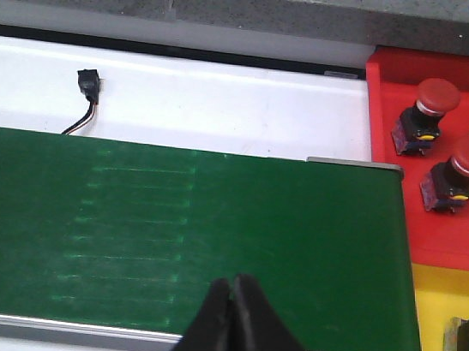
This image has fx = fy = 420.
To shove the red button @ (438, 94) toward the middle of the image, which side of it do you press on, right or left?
right
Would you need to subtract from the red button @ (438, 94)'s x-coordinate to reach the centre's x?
yes
